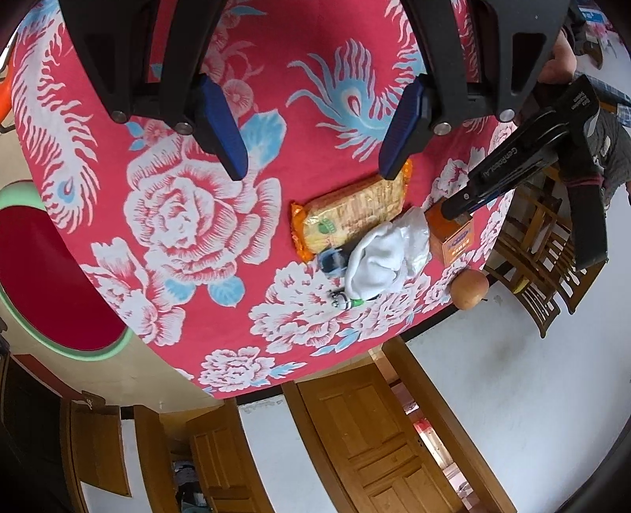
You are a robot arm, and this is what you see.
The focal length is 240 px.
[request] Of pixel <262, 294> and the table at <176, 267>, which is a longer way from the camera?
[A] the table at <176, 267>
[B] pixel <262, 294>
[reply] [B]
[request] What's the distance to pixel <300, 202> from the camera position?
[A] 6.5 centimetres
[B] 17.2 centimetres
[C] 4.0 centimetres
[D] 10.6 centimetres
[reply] [B]
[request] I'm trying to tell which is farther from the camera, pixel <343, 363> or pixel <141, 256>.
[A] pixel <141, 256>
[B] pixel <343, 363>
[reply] [B]
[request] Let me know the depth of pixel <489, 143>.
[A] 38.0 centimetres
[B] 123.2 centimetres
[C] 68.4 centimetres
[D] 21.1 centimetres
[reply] [D]
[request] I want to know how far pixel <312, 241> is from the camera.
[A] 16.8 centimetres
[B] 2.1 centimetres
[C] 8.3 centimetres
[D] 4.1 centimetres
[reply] [A]
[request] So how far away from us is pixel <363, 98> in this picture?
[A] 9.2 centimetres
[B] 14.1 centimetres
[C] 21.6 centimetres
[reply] [B]
